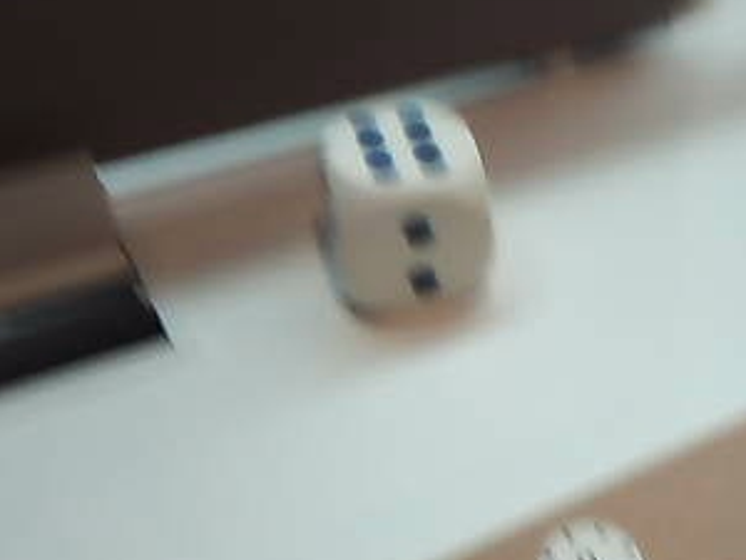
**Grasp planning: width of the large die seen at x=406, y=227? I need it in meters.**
Around 0.081 m, I'd say.

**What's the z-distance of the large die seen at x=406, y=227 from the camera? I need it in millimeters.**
573 mm, roughly.

